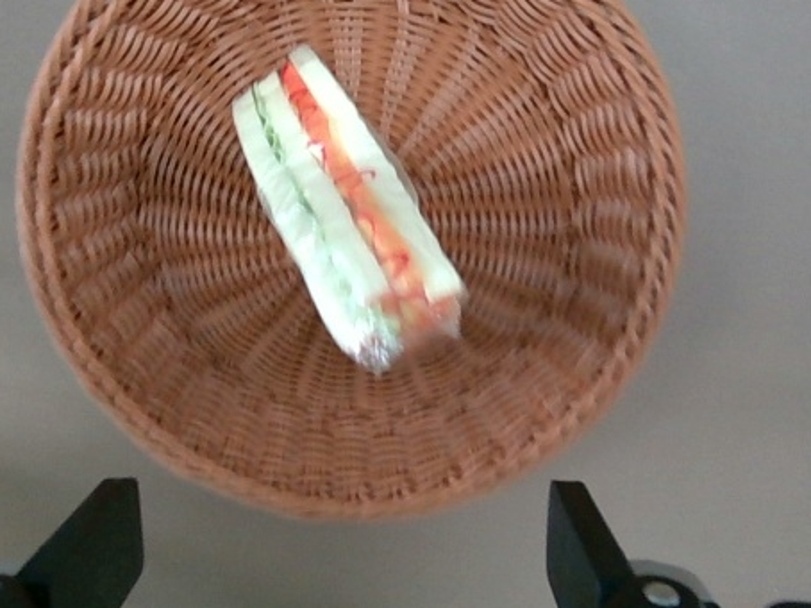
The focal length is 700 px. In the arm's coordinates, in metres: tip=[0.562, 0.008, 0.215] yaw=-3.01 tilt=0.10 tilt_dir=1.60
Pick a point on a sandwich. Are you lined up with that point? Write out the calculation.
Sandwich: at (349, 206)
Where the gripper would land: (367, 358)
Error right in the image ≈ -0.008 m
Error up in the image ≈ 0.048 m
Image right, in the arm's axes = (cos(yaw), sin(yaw)) = (cos(-3.01), sin(-3.01)) = (-0.991, -0.131)
Image up, in the arm's axes = (-sin(yaw), cos(yaw)) = (0.131, -0.991)
Move = error right × image right + error up × image up = -0.008 × (-0.991, -0.131) + 0.048 × (0.131, -0.991) = (0.014, -0.047) m
Target = tip + move = (0.562, 0.008) + (0.014, -0.047) = (0.576, -0.039) m
Length of the move = √(0.014² + (-0.047)²) = 0.049 m
Lined up (within 0.02 m)? 0.049 ≥ 0.02, so no
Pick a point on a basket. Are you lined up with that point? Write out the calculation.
Basket: at (147, 367)
Where the gripper would land: (367, 358)
Error right in the image ≈ -0.114 m
Error up in the image ≈ -0.041 m
Image right, in the arm's axes = (cos(yaw), sin(yaw)) = (cos(-3.01), sin(-3.01)) = (-0.991, -0.131)
Image up, in the arm's axes = (-sin(yaw), cos(yaw)) = (0.131, -0.991)
Move = error right × image right + error up × image up = -0.114 × (-0.991, -0.131) + (-0.041) × (0.131, -0.991) = (0.108, 0.056) m
Target = tip + move = (0.562, 0.008) + (0.108, 0.056) = (0.670, 0.064) m
Length of the move = √(0.108² + 0.056²) = 0.122 m
Lined up (within 0.02 m)? 0.122 ≥ 0.02, so no
